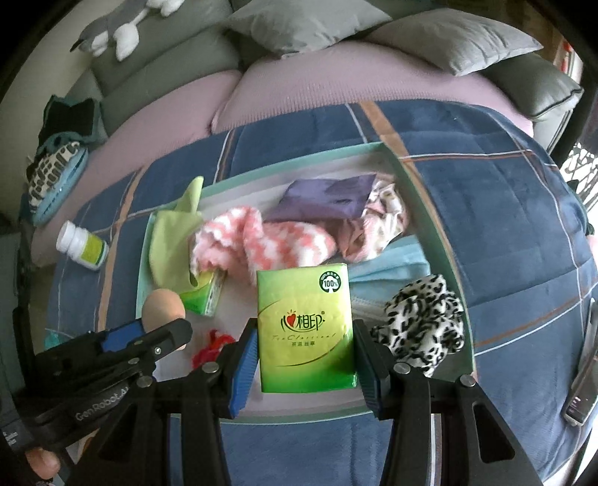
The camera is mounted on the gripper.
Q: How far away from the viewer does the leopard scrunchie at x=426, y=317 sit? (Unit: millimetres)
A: About 122 millimetres.
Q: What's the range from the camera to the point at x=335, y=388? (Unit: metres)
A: About 0.096 metres.
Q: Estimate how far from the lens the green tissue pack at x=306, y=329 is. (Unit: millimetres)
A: About 102 millimetres.
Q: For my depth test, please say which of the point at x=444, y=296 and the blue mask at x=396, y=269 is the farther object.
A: The blue mask at x=396, y=269.
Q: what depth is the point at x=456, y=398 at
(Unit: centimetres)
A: About 5.7 centimetres.
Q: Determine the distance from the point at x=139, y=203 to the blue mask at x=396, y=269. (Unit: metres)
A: About 0.377 metres.
